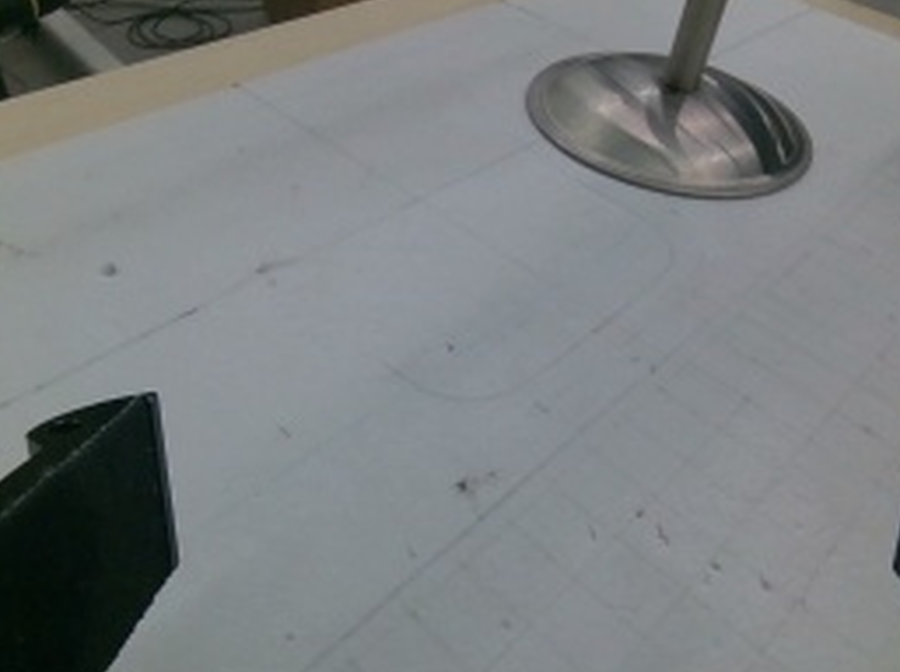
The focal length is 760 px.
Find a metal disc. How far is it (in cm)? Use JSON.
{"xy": [712, 141], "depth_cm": 37.3}
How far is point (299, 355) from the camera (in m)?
0.254
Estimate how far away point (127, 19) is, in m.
1.822
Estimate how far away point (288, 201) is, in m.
0.315
